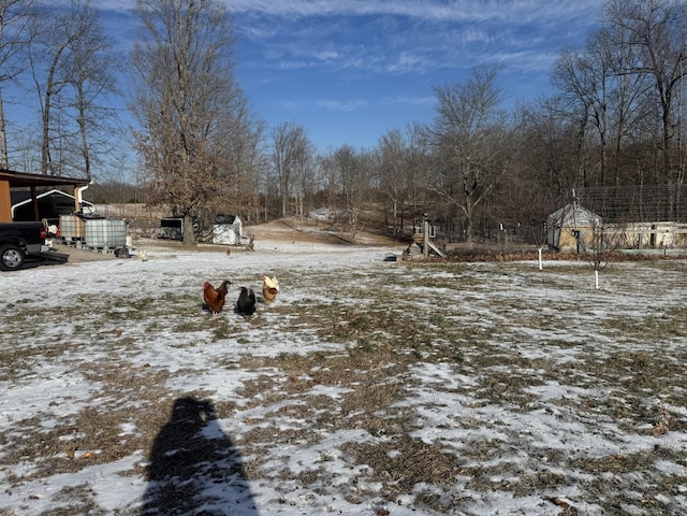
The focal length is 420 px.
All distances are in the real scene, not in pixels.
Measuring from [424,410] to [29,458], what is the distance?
3285 millimetres

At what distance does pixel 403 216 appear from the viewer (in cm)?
5622

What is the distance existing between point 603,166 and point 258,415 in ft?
130

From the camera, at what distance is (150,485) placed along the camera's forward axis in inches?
115

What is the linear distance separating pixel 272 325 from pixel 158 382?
2.67 m

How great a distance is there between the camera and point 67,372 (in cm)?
507

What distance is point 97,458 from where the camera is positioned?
3268mm

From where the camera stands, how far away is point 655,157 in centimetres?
3033

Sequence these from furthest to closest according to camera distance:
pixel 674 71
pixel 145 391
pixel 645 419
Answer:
pixel 674 71 > pixel 145 391 > pixel 645 419

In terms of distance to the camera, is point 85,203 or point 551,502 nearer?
point 551,502

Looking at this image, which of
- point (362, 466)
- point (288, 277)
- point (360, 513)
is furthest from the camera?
point (288, 277)

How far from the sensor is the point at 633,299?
8.98m

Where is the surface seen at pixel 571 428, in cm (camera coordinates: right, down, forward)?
(193, 144, 354)

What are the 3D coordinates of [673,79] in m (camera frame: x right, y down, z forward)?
(21.57, -11.68, 27.39)

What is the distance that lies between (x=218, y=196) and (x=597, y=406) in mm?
25210

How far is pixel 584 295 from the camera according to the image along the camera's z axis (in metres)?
9.59

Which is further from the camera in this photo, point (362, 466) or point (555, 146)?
point (555, 146)

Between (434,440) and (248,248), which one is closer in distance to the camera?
(434,440)

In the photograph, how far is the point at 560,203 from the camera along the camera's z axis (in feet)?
65.9

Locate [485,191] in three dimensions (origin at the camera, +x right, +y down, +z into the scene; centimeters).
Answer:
(1147, -532, 3378)

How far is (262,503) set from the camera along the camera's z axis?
267 centimetres

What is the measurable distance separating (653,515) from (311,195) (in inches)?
2839

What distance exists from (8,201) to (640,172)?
38599mm
